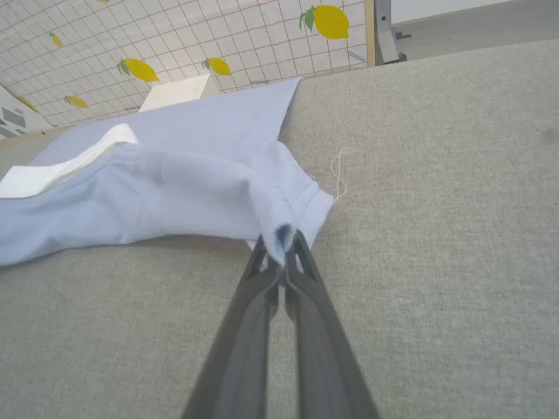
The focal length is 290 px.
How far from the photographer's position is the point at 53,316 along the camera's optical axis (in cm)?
23.8

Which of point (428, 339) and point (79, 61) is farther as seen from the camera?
point (79, 61)

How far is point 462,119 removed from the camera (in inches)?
9.26

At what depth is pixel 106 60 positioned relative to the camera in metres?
0.870

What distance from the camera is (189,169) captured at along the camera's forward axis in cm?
17.1

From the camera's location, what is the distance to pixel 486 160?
20.7cm

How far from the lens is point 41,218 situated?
0.266 meters

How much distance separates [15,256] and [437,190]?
38.7 centimetres

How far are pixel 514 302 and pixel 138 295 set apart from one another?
25.0 centimetres

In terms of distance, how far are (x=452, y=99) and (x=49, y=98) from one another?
1321mm

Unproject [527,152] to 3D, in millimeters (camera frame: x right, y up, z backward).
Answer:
(175, 40, -203)

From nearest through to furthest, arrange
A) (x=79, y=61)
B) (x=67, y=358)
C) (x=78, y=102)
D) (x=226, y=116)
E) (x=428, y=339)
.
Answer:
(x=428, y=339) < (x=67, y=358) < (x=226, y=116) < (x=79, y=61) < (x=78, y=102)

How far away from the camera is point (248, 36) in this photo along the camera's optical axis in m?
0.765

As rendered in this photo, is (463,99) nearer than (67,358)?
No

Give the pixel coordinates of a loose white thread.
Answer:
[336, 169]

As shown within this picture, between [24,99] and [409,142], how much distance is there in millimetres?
1408

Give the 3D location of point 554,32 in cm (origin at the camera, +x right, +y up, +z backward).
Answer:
(76.6, 49.5, -77.6)

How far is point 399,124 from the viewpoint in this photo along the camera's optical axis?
251mm
